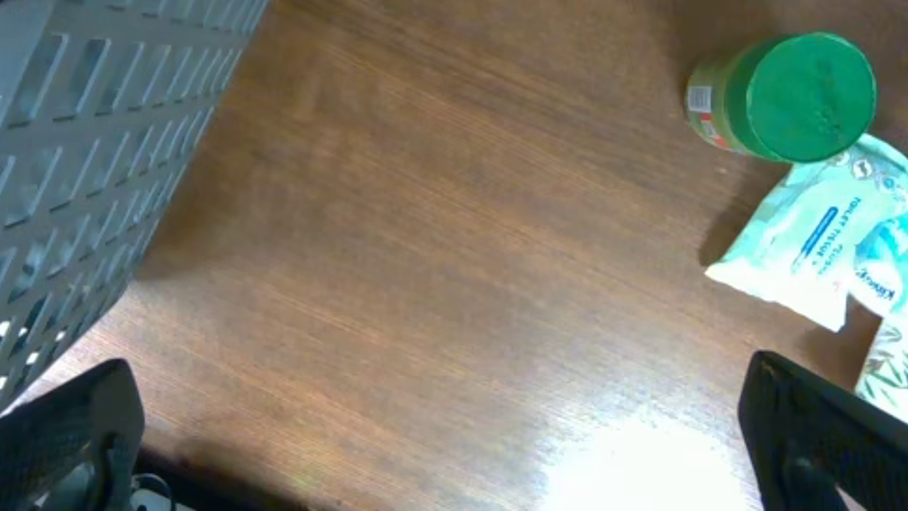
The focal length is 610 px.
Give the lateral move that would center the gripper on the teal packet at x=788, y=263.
209 mm right
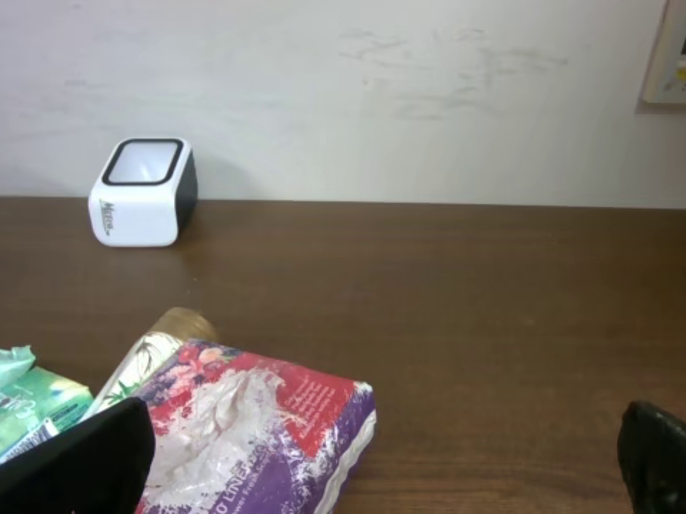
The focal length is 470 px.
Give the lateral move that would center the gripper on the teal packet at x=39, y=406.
201 mm left
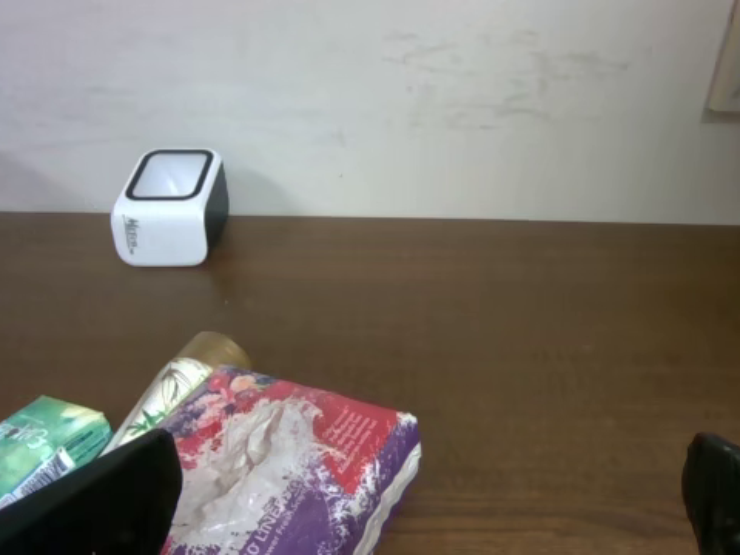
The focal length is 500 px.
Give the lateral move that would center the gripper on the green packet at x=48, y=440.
207 mm left
